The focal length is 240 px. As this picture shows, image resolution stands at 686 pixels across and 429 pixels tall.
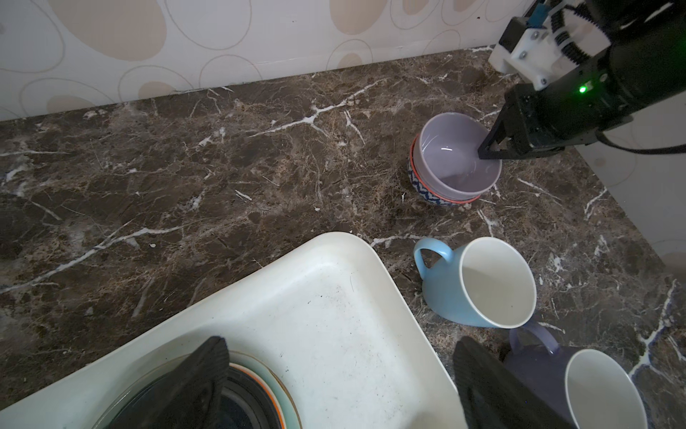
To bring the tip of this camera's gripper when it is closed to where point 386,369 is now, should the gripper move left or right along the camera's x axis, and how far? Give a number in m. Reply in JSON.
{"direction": "right", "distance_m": 0.055}

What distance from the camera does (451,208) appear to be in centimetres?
38.4

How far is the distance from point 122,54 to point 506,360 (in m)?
0.63

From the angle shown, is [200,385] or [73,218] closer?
[200,385]

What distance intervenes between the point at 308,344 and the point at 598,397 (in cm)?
32.6

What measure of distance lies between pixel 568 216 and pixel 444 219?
239 millimetres

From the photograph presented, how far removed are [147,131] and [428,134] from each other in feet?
1.31

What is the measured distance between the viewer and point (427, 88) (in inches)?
18.63

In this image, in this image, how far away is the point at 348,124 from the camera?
410mm

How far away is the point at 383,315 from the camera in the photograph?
293 millimetres

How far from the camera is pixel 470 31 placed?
1.713 ft

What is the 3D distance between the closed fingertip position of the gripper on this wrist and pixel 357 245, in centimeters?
17.1

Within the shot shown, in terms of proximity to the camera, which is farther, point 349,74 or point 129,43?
point 349,74

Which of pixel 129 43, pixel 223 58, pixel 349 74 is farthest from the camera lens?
pixel 349 74

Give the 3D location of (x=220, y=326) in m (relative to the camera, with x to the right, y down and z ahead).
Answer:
(-0.136, 0.119, 0.272)

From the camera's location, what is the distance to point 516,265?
25.6 cm

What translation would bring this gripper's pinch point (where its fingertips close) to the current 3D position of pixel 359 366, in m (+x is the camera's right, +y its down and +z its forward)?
(0.023, 0.116, 0.187)

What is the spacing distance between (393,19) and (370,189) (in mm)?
304

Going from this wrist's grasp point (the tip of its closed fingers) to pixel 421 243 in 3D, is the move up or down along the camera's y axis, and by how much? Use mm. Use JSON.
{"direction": "up", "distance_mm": 21}

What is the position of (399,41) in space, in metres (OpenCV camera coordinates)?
(0.118, -0.320, 0.478)

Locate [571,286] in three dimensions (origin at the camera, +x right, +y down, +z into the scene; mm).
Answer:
(354, 104, 369)

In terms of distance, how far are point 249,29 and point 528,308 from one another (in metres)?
0.49

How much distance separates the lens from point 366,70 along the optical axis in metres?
0.46

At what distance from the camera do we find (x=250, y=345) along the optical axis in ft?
0.89

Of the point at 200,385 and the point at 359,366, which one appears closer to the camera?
the point at 200,385

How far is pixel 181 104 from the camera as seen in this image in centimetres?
37.0

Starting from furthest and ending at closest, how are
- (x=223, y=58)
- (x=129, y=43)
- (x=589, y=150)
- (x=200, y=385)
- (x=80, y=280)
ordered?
(x=589, y=150) → (x=223, y=58) → (x=129, y=43) → (x=80, y=280) → (x=200, y=385)
